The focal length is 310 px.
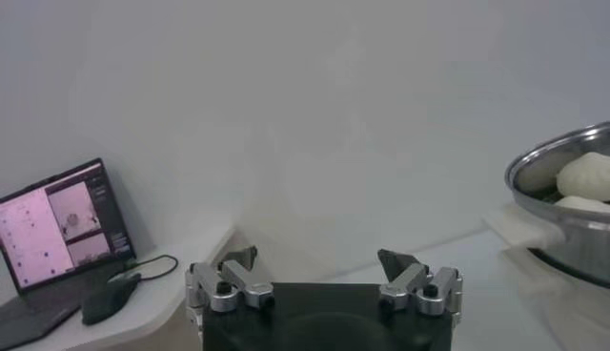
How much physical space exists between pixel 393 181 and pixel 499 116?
25.1cm

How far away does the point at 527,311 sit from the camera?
45.4cm

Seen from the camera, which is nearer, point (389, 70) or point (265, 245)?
point (389, 70)

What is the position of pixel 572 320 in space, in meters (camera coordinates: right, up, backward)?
(0.290, -0.157, -0.338)

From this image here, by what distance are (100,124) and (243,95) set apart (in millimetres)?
354

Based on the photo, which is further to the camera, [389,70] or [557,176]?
[389,70]

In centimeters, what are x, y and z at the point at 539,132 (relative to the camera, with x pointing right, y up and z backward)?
(48.0, 9.2, -63.7)

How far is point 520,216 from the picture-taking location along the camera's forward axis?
340mm

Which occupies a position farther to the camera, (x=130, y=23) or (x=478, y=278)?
(x=130, y=23)

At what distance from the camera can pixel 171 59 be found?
68.2 cm

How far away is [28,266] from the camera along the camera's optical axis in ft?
2.56

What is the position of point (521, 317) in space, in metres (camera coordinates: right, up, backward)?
(0.312, -0.203, -0.449)

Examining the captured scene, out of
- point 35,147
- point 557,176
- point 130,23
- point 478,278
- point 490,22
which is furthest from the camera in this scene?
point 35,147

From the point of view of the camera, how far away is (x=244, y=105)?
2.253ft

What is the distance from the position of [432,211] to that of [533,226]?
1.242 feet

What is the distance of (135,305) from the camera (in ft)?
1.60

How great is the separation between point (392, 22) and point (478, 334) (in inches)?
22.34

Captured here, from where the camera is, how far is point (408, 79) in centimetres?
64.1

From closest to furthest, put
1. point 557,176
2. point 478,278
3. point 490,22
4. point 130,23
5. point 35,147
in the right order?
point 557,176
point 478,278
point 490,22
point 130,23
point 35,147

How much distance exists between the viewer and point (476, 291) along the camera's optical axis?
1.734ft

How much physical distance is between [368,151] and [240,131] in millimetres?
285

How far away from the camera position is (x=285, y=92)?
67.2 centimetres

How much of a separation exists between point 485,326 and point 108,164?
836 mm
